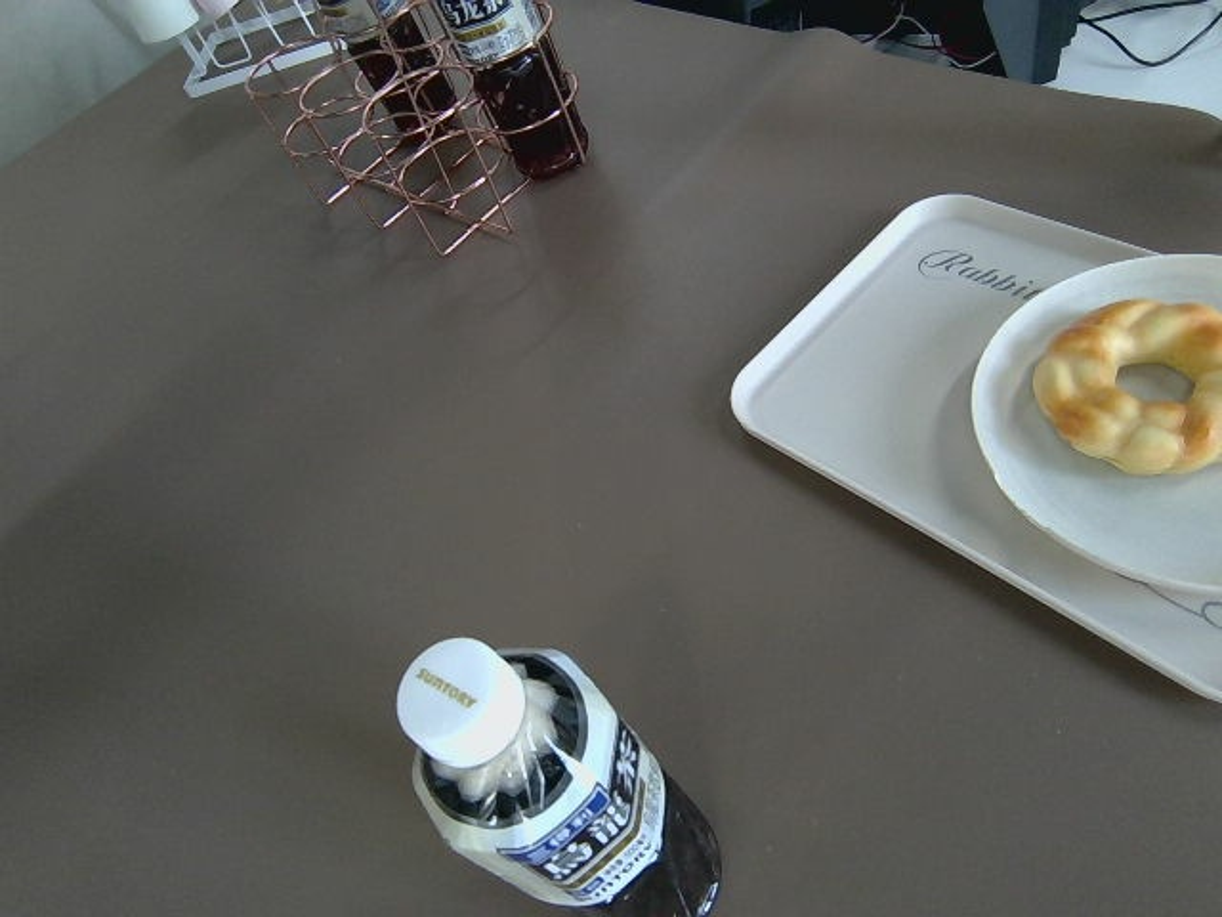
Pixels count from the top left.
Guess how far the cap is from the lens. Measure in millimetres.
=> about 226mm
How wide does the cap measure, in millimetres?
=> about 33mm
